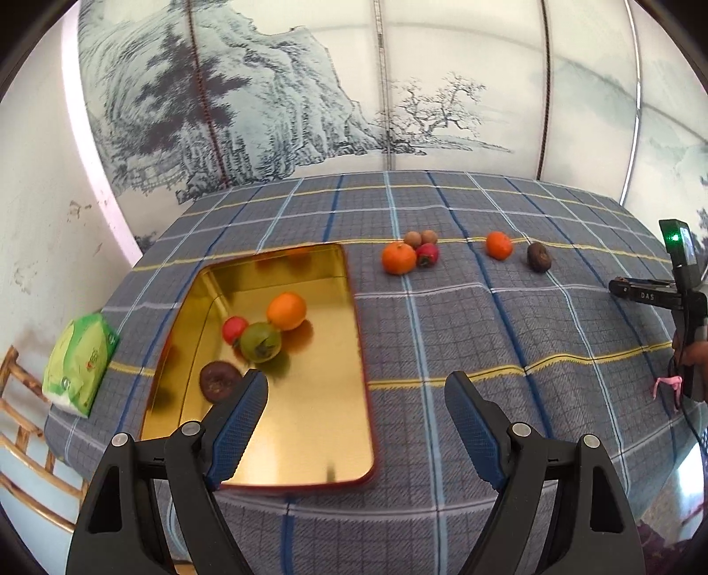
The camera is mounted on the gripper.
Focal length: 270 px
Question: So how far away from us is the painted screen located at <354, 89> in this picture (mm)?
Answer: 564 mm.

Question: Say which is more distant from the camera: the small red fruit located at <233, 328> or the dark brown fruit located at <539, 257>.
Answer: The dark brown fruit.

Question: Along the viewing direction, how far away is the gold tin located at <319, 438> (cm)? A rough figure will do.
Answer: 19 cm.

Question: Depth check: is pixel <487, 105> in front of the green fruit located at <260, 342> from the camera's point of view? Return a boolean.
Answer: False

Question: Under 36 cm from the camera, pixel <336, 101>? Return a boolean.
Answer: False

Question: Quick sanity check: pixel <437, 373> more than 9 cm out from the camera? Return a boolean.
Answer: True

